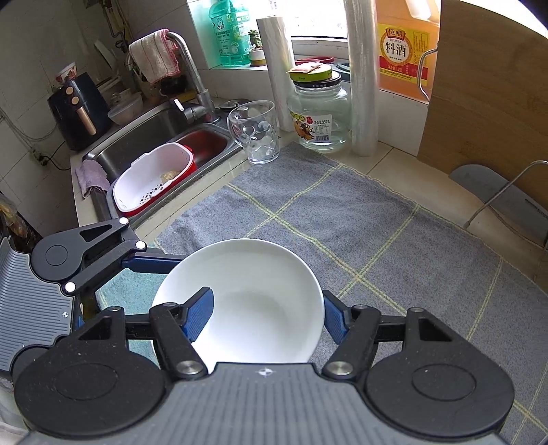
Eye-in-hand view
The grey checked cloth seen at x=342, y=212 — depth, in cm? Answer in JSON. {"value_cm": 33.8}
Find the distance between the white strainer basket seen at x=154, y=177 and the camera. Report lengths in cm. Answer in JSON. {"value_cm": 60.3}
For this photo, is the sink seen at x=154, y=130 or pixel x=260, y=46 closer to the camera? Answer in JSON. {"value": "pixel x=260, y=46"}
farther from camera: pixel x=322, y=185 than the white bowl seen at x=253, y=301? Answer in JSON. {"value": true}
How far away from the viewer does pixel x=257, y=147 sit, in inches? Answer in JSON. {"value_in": 16.6}
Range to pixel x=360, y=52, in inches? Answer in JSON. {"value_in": 11.0}
